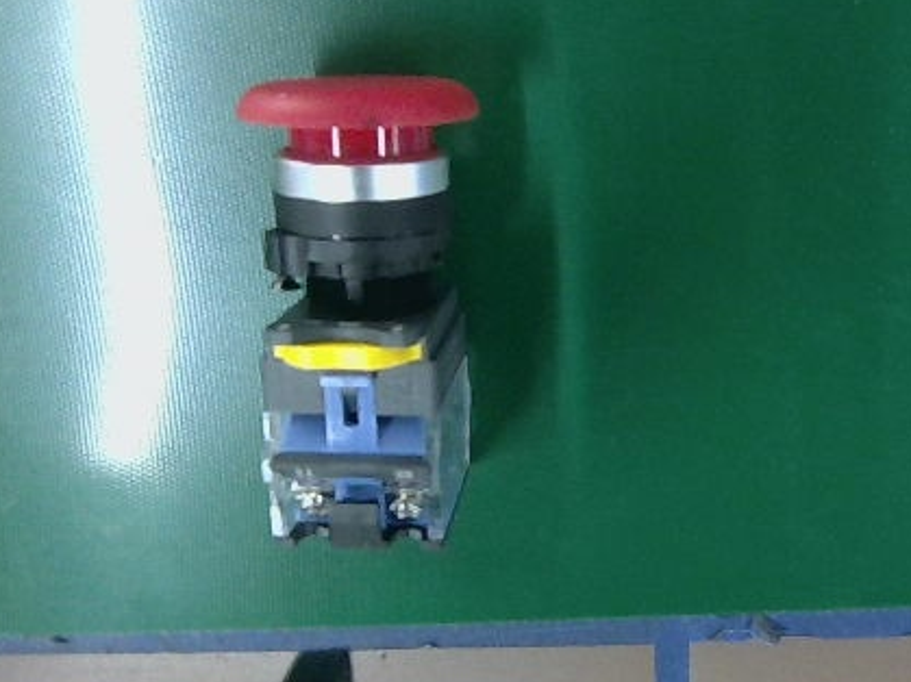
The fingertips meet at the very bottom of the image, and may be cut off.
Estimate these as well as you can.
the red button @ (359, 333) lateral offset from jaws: left by 4.7cm
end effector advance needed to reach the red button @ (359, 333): 0.6cm
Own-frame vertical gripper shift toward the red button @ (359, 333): up
